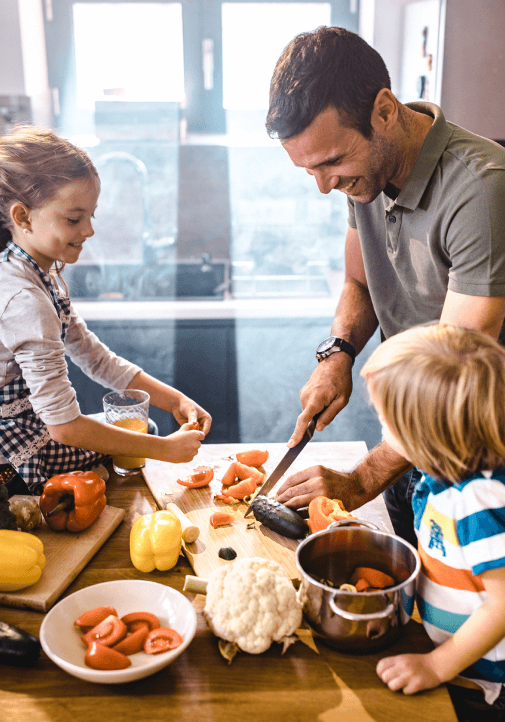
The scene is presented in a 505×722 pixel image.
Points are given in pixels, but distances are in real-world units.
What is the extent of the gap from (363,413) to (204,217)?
1225 millimetres

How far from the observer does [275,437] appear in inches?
118

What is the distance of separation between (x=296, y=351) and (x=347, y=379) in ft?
4.60

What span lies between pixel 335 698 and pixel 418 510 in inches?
12.0

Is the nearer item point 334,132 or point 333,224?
point 334,132

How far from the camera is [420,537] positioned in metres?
0.97

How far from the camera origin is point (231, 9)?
302 centimetres

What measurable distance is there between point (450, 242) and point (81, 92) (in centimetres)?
242

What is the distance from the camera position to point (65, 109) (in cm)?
314

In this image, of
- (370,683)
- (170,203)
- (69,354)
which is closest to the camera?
(370,683)

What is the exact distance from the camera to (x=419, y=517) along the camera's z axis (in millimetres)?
1010

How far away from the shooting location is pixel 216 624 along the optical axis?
2.96ft

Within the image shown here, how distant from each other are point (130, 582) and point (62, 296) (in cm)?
75

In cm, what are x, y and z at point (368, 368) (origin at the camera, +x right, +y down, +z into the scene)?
(16, 1, 93)

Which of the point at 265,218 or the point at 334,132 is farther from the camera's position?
the point at 265,218

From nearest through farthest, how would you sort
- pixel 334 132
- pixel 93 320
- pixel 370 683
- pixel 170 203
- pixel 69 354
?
pixel 370 683 < pixel 334 132 < pixel 69 354 < pixel 93 320 < pixel 170 203

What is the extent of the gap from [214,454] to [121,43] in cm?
231

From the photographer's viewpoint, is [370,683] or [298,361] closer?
[370,683]

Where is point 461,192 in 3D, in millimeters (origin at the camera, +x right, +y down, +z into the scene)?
(380, -306, 1227)

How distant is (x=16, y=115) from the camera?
3.00m

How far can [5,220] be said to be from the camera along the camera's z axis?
1425mm

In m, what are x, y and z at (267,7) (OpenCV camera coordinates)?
(0.07, -1.57, 3.02)

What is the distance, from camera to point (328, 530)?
980 mm
